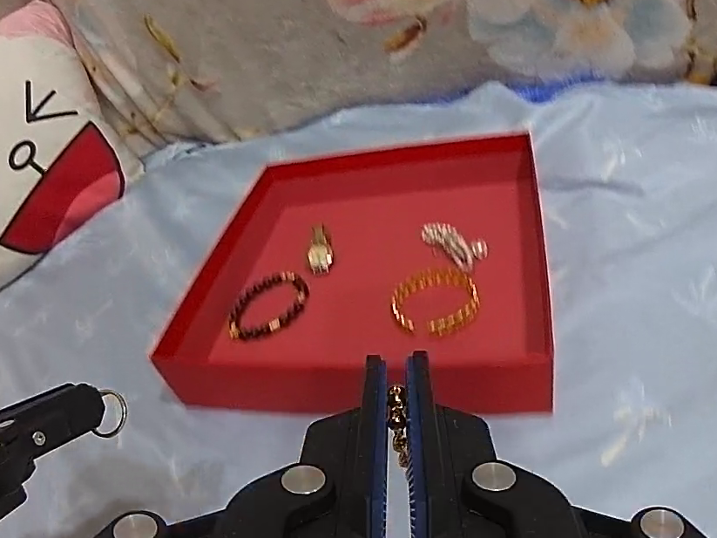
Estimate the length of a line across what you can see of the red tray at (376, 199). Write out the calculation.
Actual size ≈ 25.5 cm
Edge pixels: (192, 284), (546, 272)
Size in pixels = √((546 - 192)² + (284 - 272)²) = 354 px
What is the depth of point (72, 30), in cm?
62.8
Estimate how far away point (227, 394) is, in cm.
31.4
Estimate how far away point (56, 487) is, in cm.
28.7
